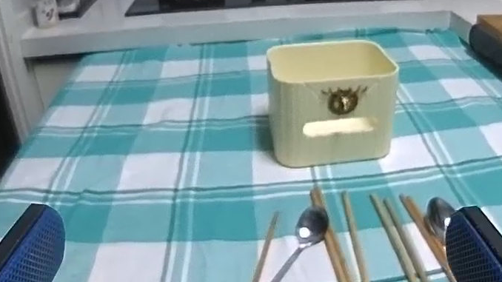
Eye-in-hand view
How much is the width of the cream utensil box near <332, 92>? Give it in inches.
roughly 6.4 in

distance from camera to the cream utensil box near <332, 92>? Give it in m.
roughly 0.549 m

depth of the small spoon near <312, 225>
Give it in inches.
roughly 18.4 in

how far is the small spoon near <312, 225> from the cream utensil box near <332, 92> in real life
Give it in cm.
roughly 16.5 cm

